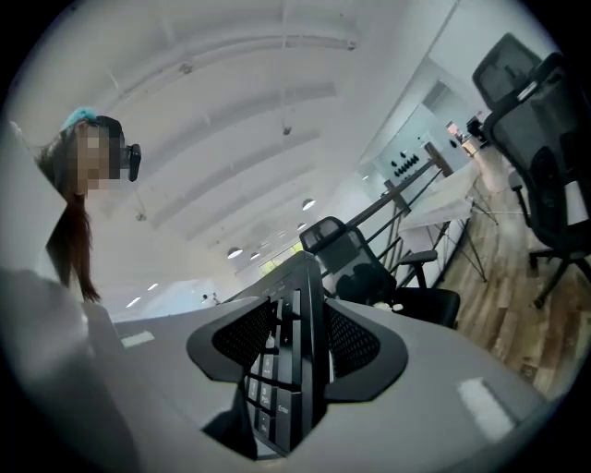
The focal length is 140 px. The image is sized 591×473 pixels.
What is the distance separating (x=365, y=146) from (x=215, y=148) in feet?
13.72

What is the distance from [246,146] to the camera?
2459mm

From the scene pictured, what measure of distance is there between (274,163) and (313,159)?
4.676 ft

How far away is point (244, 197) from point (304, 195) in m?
2.44

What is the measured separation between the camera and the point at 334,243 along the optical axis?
3.157 ft

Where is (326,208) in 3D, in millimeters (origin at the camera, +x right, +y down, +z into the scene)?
(1374, -1051, 6436)

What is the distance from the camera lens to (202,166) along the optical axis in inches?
85.30

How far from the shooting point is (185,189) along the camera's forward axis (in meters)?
2.33

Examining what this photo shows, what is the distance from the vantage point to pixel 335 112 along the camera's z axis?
2.52 meters

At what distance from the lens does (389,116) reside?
2669 millimetres

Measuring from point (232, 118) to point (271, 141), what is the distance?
1.18m

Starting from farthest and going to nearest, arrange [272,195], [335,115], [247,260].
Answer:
[247,260], [272,195], [335,115]

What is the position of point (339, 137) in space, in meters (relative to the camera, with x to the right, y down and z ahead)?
(1.111, -2.468, 3.195)

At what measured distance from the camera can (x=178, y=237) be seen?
306.1cm

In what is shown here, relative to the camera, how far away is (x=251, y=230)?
5.31 meters

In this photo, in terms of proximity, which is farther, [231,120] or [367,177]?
[367,177]
